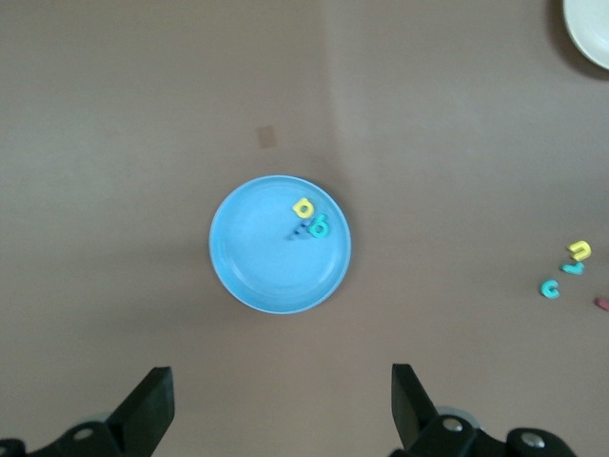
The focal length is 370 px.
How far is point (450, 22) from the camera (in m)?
0.49
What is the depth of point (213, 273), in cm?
55.1
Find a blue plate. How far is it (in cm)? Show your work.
Position in the image: (282, 270)
Endpoints: (209, 244), (350, 244)
Span in the image = 350 - 209 = 141 px
True span: about 19.9 cm
Depth = focal length * true span / span in the image = 370 * 19.9 / 141 = 52.2 cm
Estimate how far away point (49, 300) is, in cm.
56.8
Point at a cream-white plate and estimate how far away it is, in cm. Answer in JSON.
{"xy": [586, 16], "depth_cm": 47.8}
